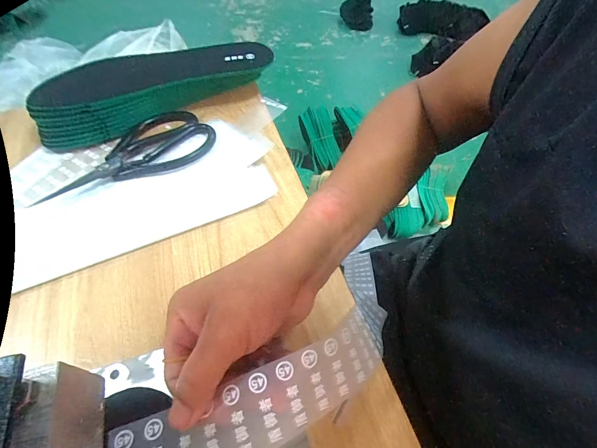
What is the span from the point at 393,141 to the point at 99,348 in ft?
0.981

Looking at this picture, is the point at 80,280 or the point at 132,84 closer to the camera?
the point at 80,280

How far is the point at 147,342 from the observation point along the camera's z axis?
0.836 ft

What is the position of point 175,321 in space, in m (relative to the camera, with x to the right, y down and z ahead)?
(-0.073, 0.058, 0.194)

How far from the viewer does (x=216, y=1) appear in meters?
1.851

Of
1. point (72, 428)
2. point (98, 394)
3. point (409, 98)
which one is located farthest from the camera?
point (409, 98)

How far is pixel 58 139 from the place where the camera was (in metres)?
0.371

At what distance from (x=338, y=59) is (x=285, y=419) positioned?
5.824 ft

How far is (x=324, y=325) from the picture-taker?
0.259 meters

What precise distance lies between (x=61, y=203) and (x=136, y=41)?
4.112 feet

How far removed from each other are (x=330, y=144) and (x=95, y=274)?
1.100 meters

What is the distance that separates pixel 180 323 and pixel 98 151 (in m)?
0.285

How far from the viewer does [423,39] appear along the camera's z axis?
5.594 feet

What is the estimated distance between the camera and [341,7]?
181.5cm

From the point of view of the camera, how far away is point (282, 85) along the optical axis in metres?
1.520

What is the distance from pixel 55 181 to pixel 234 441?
0.332 metres

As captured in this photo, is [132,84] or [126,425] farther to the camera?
[132,84]

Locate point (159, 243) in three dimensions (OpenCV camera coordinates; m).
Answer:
(-0.130, 0.018, 0.305)

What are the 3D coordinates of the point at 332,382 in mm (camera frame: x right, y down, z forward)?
(21, 96, 199)

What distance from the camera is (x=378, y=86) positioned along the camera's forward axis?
1.564 m

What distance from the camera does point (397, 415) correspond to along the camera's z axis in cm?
22.1

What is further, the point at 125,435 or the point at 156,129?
the point at 156,129

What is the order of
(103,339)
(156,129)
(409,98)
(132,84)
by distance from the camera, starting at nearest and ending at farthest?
(103,339) → (409,98) → (156,129) → (132,84)
